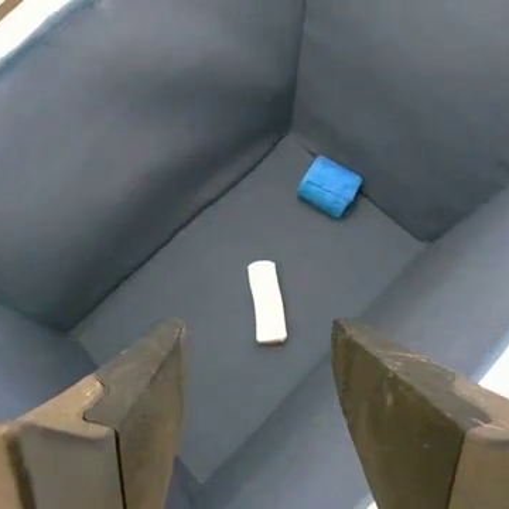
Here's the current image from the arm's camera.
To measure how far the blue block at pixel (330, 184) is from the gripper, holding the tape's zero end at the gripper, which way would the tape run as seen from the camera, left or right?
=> right
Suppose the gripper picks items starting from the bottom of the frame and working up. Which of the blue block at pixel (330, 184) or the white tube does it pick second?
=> the blue block
